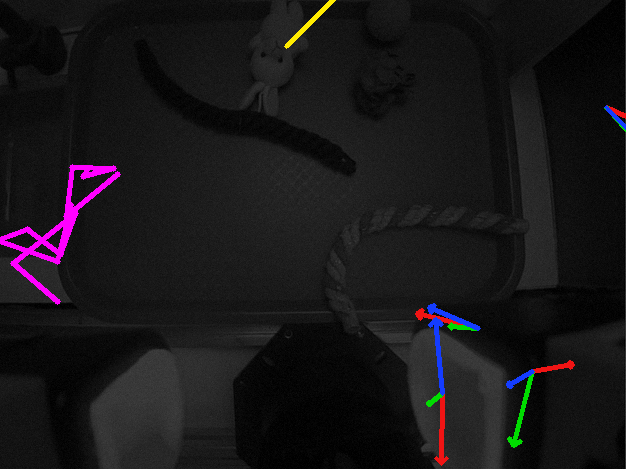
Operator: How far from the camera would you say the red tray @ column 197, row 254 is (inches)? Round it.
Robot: Roughly 11 inches from the viewpoint.
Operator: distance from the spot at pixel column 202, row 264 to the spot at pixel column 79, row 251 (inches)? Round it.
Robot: That's roughly 4 inches.
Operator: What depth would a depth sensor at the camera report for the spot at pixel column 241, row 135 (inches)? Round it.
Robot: I'd say 11 inches.
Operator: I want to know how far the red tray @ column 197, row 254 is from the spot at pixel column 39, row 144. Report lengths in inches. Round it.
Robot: About 8 inches.
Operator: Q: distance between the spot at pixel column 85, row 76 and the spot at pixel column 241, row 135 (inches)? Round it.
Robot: They're about 6 inches apart.
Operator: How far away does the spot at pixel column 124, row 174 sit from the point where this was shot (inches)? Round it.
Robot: Depth: 11 inches.
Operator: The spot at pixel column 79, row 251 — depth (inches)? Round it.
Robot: Close to 11 inches.
